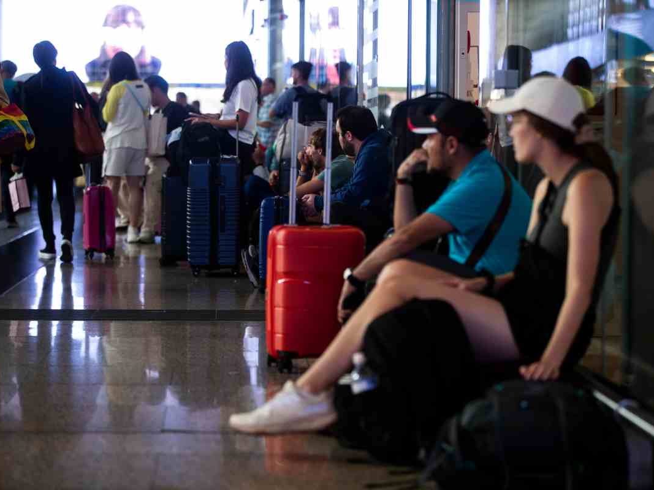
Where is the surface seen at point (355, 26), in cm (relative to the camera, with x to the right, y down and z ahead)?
(29, -229, 1162)

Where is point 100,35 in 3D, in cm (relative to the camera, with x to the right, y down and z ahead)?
(-410, -379, 2010)

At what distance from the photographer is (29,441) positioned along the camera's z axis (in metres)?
3.59

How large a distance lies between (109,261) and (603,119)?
5781mm

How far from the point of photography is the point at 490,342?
11.0ft

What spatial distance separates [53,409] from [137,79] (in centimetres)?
699

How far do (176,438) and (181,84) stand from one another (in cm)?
1762

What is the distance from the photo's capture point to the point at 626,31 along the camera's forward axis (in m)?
3.52

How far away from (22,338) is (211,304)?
1533mm

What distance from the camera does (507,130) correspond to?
221 inches

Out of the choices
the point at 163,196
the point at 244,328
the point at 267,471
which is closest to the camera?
the point at 267,471

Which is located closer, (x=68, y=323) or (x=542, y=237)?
(x=542, y=237)

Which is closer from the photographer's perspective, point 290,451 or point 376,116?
point 290,451

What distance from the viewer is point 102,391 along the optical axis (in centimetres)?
436

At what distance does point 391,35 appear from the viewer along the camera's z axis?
8.83 meters

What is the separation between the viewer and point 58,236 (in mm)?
11397

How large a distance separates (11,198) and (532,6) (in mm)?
4819

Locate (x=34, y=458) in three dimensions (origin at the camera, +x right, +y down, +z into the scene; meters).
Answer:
(-0.89, 0.65, 3.39)

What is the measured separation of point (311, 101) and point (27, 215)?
291 inches

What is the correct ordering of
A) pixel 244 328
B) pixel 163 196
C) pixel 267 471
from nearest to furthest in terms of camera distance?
pixel 267 471 < pixel 244 328 < pixel 163 196

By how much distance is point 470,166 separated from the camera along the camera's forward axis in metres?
3.90

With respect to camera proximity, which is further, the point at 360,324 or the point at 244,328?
the point at 244,328

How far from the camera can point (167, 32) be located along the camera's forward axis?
2023 centimetres
